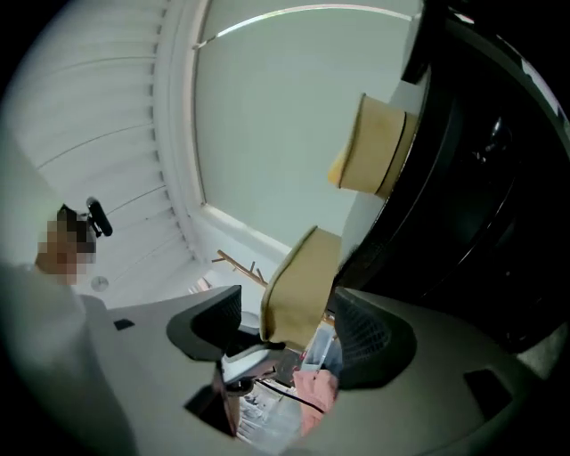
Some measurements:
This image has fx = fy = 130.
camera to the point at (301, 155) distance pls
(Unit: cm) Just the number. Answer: 72.3
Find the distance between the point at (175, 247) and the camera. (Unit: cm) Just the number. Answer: 166.2
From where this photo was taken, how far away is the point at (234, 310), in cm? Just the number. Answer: 7.4
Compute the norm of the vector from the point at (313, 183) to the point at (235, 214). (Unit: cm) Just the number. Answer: 86.1
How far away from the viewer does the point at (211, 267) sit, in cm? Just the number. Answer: 213.8
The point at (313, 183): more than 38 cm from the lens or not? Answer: yes
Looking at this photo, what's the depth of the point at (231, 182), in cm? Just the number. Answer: 110.3
